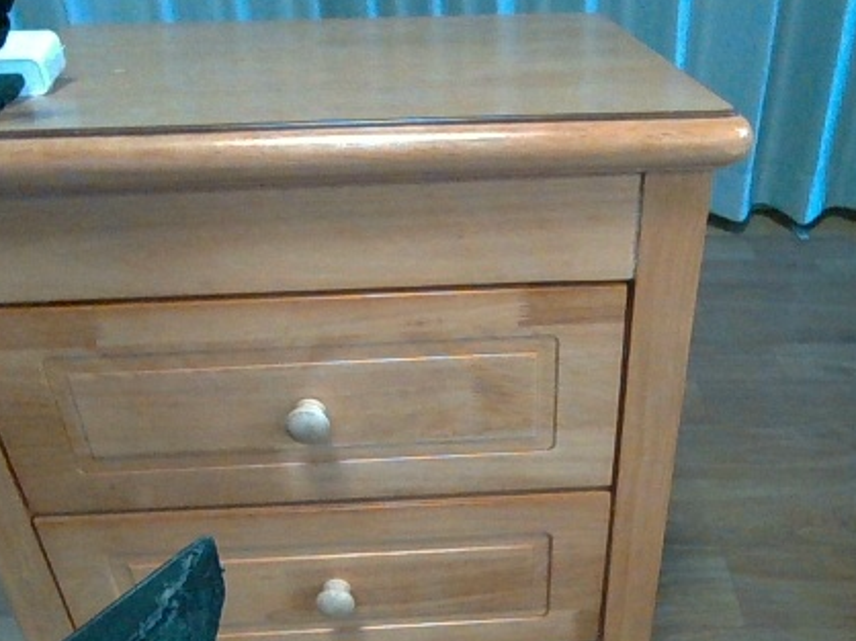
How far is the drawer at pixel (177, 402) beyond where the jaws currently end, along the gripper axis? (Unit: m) Looks like 0.328 m.
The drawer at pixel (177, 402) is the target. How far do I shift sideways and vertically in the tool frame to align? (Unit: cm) You'd move 18.9 cm to the left and 18.3 cm down.
